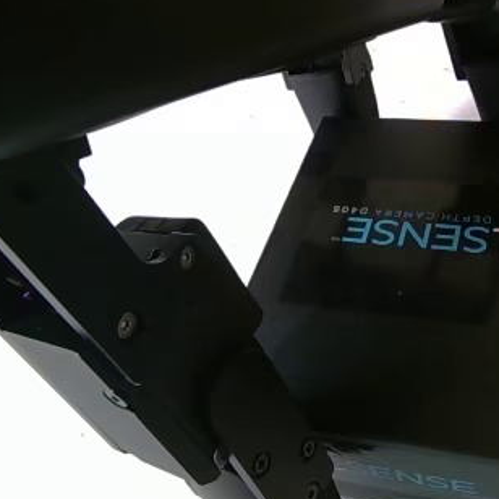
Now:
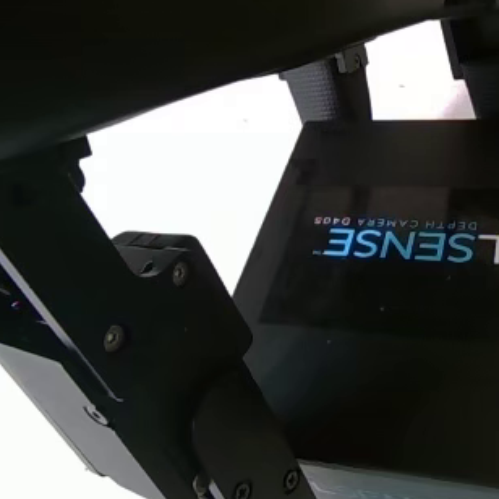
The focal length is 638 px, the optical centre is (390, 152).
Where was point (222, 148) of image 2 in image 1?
[229, 143]
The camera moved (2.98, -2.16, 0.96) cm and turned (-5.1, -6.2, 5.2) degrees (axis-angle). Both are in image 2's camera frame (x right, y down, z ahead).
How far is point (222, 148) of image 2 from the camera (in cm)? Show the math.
Match in image 1: (229, 143)
Lens distortion: small
Without the rotation = (229, 143) rotated by (5.1, 6.2, -5.2) degrees = (297, 98)
Disparity in x = 297 - 222 = 75 px
Pixels from centre = 297 - 390 = -93 px
Depth = (focal length * move right - pixels from centre * move ahead) / disparity = (638 * 2.98 - (-93) * 0.96) / 75 = (1901.24 - (-89.28)) / 75 = 1990.52 / 75 = 26.5 cm
